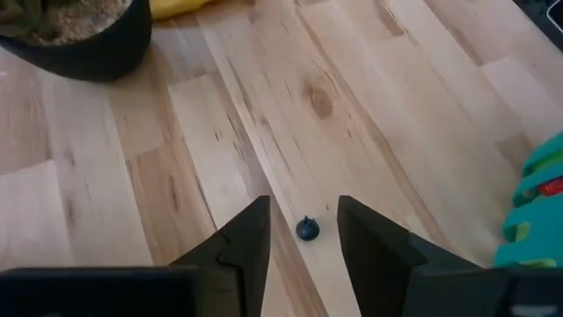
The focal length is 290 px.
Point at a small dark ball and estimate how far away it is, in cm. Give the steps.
Pixel: (308, 229)
Endpoints: (300, 221), (315, 237)
Size in the image = √((315 − 300)² + (237 − 221)²) = 22 px
Actual size ≈ 1.4 cm
Depth = focal length × actual size / size in the image = 290 × 1.4 / 22 = 18.5 cm
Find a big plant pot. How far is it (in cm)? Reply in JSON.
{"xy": [98, 58], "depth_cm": 18.9}
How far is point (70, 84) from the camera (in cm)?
22.1
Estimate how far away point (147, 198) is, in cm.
19.3
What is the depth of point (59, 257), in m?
0.17
